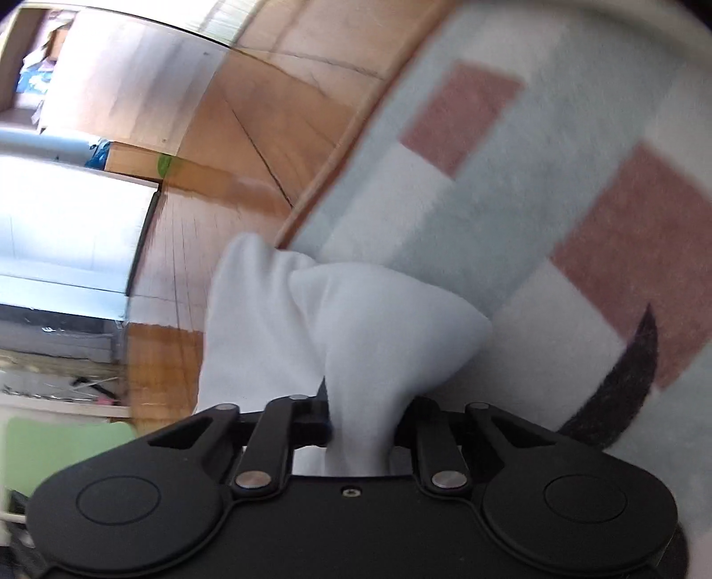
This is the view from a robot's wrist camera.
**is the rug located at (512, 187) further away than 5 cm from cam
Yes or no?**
yes

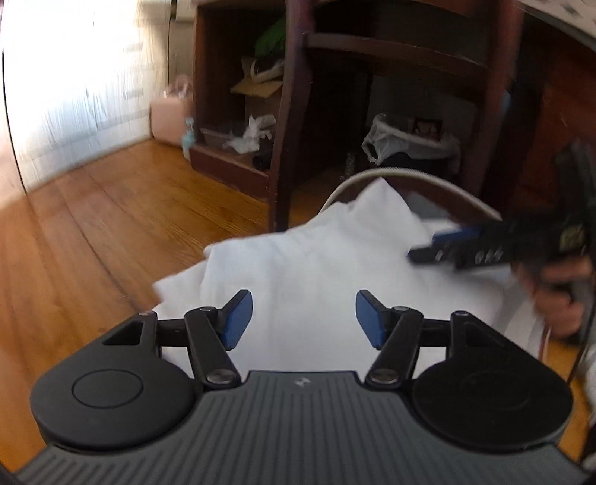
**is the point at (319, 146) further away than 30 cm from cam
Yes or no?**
yes

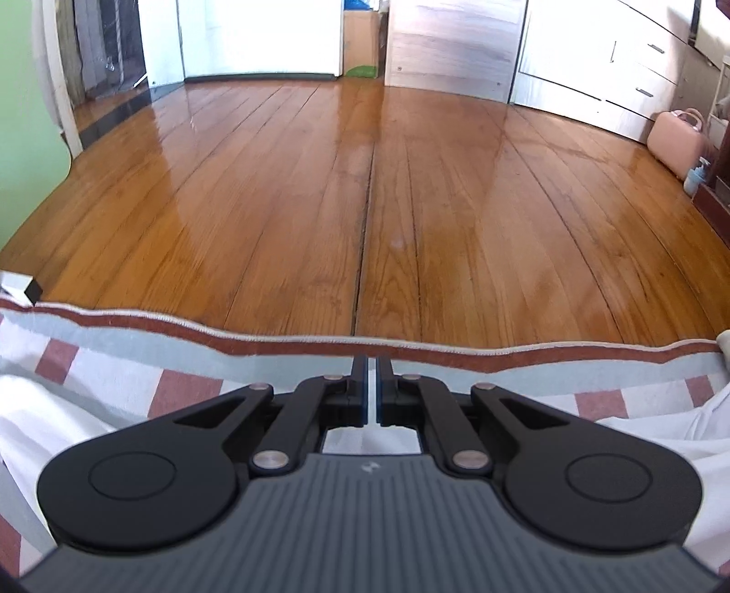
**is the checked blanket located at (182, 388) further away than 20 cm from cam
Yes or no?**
yes

